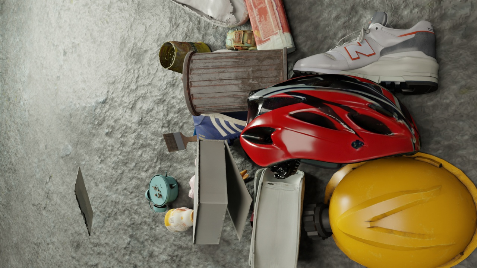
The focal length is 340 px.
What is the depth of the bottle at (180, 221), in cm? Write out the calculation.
Edges: (164, 219), (193, 219)
Real size across the line of sight: about 7.5 cm
Size in pixels = 193 - 164 = 29 px
Depth = focal length * real size / size in pixels = 340 * 7.5 / 29 = 87.9 cm
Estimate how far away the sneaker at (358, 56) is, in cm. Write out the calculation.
Edges: (295, 62), (437, 87)
Real size across the line of sight: about 24.5 cm
Size in pixels = sqrt((437 - 295)^2 + (87 - 62)^2) = 144 px
Depth = focal length * real size / size in pixels = 340 * 24.5 / 144 = 57.8 cm
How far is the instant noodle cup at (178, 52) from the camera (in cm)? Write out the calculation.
Edges: (159, 50), (211, 51)
Real size across the line of sight: about 13.2 cm
Size in pixels = sqrt((211 - 159)^2 + (51 - 50)^2) = 52 px
Depth = focal length * real size / size in pixels = 340 * 13.2 / 52 = 86.3 cm
